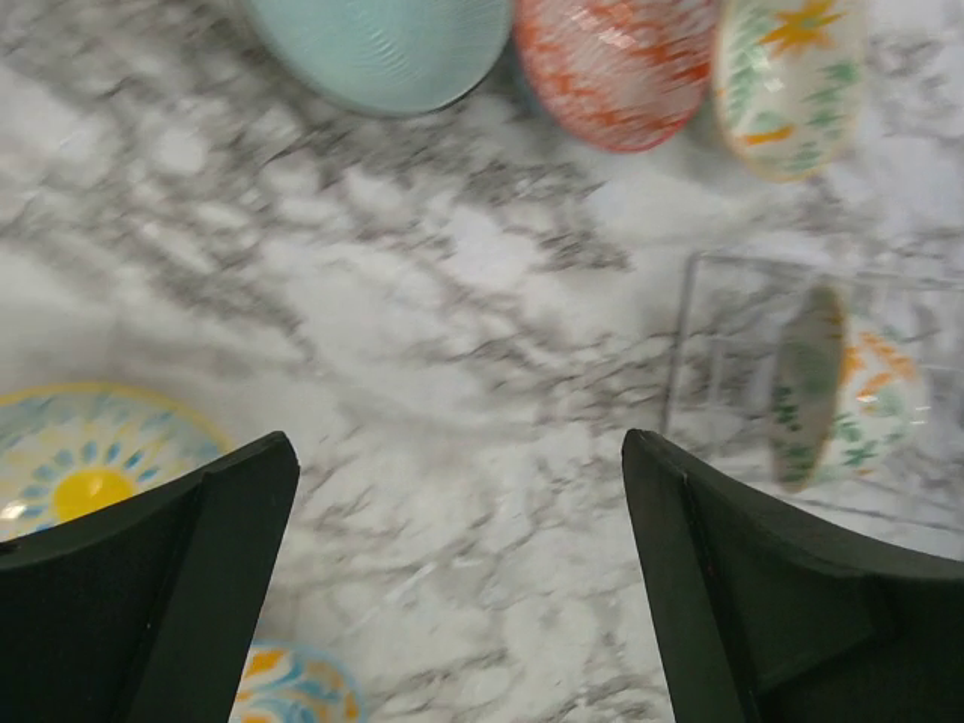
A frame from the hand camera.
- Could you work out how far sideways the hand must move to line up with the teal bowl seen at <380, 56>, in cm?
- Left: 4.0 cm.
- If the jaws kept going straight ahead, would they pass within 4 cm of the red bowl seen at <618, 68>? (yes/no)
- No.
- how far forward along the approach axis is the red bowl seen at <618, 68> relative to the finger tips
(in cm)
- 25.3 cm.
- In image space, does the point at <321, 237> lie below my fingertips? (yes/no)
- No.
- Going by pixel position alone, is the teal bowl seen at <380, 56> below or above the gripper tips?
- Above.
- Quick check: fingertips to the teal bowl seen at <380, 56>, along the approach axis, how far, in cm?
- 20.1 cm.
